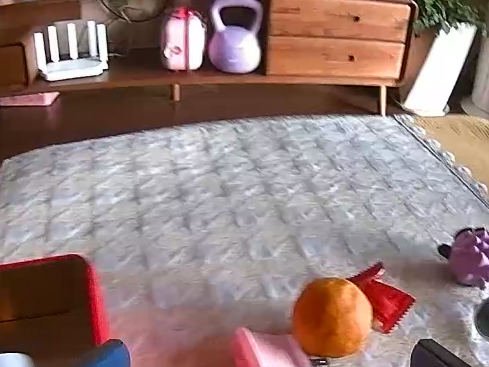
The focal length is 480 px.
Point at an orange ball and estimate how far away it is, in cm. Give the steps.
Location: (331, 322)
Edges: (292, 317), (372, 317)
Size in the image = 372 - 292 = 80 px
True size ~ 5.2 cm
Distance from the camera = focal length * true size / size in the image = 480 * 5.2 / 80 = 31.2 cm
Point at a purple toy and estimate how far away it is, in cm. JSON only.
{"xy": [477, 258], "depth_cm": 36.2}
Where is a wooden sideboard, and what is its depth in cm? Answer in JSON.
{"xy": [341, 35], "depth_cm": 156.4}
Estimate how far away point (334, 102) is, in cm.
186.9
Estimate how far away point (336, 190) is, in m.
0.49
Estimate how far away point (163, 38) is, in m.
1.52
